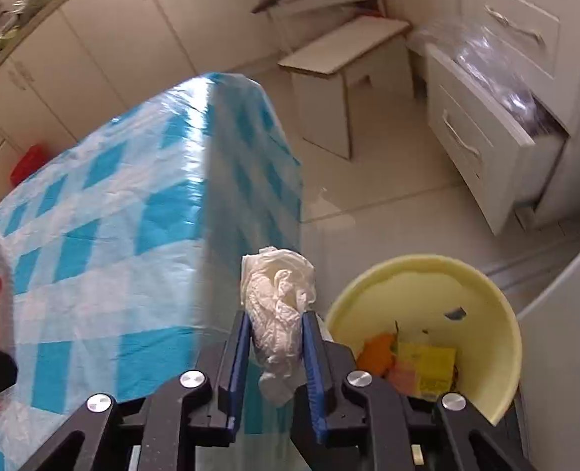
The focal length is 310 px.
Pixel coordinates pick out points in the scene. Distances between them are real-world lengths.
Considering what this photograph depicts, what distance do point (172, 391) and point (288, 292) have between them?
0.215 ft

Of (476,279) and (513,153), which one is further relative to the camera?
(513,153)

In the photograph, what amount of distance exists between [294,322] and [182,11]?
48.67 inches

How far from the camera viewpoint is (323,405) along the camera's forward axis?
0.07m

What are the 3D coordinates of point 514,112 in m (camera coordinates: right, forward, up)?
(0.331, 0.335, 0.184)

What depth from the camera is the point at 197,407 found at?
6.8cm

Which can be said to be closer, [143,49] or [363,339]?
[363,339]

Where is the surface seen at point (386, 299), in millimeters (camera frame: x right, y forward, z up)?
(118, 356, -77)

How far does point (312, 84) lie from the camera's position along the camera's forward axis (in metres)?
0.66

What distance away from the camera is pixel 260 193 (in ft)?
1.30

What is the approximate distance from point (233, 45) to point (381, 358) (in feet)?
3.90

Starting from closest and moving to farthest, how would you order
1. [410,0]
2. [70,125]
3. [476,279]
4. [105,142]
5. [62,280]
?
[62,280], [476,279], [105,142], [410,0], [70,125]

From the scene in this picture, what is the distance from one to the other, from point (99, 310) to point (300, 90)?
27.13 inches

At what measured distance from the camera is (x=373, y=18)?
2.326 feet

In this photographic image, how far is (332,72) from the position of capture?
0.57 metres

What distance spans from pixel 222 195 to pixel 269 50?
43.72 inches

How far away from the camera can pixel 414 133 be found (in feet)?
2.52

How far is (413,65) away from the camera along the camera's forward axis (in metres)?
0.76

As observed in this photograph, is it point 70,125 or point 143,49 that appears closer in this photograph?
point 143,49

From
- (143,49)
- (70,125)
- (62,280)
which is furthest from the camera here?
(70,125)

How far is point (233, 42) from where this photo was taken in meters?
1.03

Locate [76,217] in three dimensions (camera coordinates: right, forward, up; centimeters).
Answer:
(-21.2, 25.2, 2.1)

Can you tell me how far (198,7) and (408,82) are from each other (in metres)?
0.80
